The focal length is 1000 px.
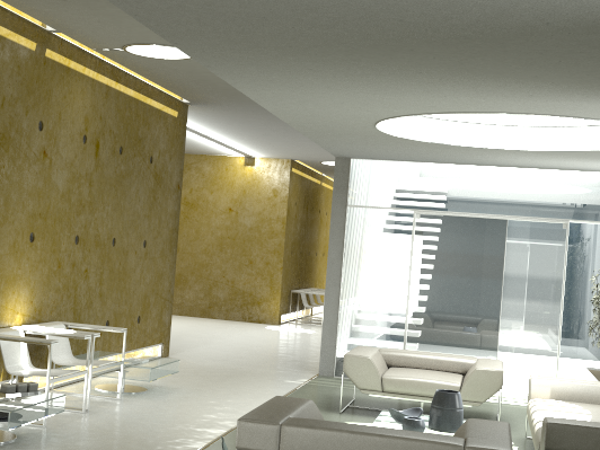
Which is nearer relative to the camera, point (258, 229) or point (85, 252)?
point (85, 252)

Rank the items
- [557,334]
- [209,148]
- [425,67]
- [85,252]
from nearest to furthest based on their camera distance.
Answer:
1. [425,67]
2. [85,252]
3. [557,334]
4. [209,148]

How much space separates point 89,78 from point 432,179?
4.46 meters

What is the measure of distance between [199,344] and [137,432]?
7070 mm

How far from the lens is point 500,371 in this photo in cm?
926

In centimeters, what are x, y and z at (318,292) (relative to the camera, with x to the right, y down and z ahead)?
(39, 143, 2120)

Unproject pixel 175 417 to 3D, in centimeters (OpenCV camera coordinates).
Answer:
(-107, 166, 853)

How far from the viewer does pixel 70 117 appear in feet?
31.0

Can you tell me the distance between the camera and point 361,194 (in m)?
12.3

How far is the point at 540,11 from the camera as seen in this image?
468cm

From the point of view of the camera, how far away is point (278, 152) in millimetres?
18744

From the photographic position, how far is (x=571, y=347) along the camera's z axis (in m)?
17.7

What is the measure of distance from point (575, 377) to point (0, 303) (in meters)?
9.21

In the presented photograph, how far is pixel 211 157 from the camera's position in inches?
792

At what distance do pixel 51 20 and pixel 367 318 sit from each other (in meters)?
5.63

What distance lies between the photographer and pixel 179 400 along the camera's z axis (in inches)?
372

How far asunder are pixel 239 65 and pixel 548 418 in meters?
3.02

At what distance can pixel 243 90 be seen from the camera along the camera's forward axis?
7.63m

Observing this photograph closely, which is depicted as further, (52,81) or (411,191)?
(411,191)

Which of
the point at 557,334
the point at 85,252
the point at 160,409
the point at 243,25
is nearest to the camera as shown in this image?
the point at 243,25

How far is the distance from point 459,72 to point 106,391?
5.08m

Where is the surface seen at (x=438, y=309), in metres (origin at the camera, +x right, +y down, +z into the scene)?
(1.64, 1.01, 12.07)

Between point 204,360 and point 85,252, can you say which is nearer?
point 85,252
